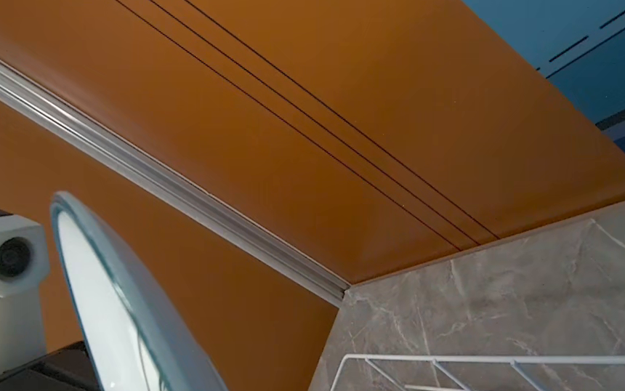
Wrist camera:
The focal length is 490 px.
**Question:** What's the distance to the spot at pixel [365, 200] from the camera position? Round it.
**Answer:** 0.71m

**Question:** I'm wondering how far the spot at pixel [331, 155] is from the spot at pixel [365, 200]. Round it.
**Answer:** 0.09m

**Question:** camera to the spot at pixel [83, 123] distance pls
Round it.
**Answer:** 0.87m

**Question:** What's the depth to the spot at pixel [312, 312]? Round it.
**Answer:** 0.95m

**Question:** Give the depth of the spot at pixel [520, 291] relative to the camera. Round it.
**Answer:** 0.53m

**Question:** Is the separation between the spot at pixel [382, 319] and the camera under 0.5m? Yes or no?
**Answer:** No

